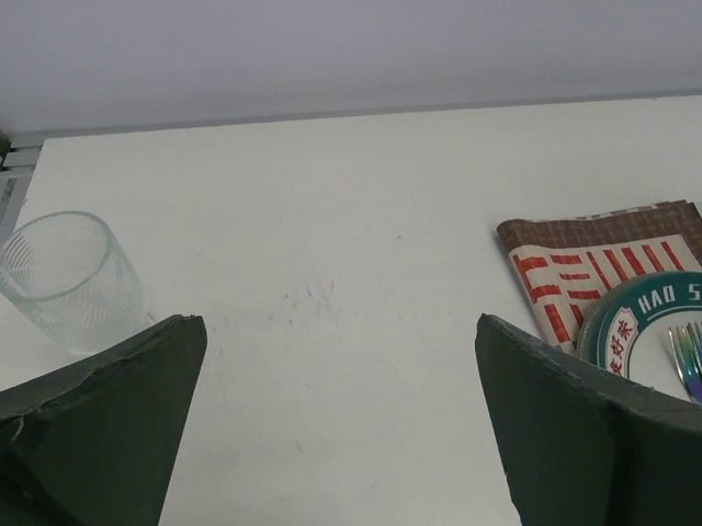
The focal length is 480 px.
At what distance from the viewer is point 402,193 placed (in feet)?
1.52

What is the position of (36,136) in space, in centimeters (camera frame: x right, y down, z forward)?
(-35.1, -14.1, 52.0)

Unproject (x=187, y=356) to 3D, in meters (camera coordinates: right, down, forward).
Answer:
(-0.047, 0.027, 0.135)

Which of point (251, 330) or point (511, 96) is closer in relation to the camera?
point (251, 330)

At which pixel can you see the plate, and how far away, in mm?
[659, 301], 363 mm

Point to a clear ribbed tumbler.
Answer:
[72, 279]

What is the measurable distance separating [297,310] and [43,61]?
0.37m

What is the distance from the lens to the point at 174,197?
458mm

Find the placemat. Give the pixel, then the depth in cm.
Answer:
(582,256), 41.4 cm

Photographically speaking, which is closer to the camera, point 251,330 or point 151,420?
point 151,420

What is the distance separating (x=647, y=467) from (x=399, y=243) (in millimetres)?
364

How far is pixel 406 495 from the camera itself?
12.03 inches

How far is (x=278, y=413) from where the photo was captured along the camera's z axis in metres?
0.34

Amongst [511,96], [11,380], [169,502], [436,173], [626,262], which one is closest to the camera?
[169,502]

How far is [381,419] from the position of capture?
33.4 cm

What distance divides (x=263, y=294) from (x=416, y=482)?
7.30 inches

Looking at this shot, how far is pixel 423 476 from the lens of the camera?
312 mm

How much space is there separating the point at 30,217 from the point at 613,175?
0.57 metres

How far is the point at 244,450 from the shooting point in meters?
0.32

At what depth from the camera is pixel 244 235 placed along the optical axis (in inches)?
16.98
